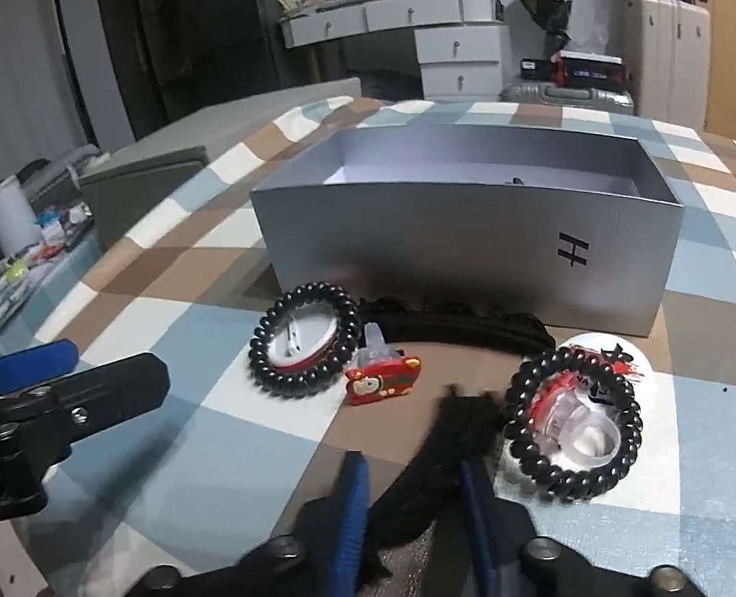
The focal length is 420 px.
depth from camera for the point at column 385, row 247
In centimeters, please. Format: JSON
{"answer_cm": 18.0}

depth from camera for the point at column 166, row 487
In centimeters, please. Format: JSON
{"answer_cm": 14.0}

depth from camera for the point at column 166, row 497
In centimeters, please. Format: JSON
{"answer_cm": 13.7}

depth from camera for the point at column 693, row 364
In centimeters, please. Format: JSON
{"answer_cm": 13.7}

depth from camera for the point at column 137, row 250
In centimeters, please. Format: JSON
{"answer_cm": 33.9}

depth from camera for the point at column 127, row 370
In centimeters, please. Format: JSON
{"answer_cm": 11.5}

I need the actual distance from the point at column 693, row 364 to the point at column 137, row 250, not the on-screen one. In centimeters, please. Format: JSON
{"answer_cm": 40.5}

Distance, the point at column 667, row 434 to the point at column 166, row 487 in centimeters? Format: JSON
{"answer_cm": 19.0}

